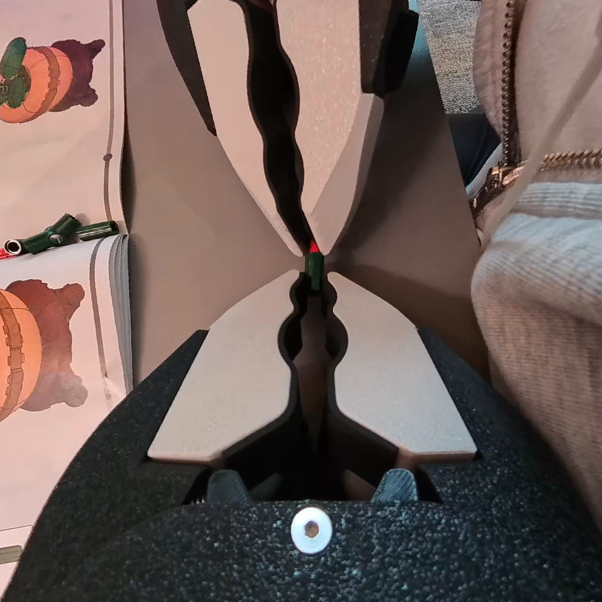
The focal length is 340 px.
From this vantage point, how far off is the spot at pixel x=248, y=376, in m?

0.08

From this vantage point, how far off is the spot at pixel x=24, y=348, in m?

0.15

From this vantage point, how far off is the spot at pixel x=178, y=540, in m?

0.05

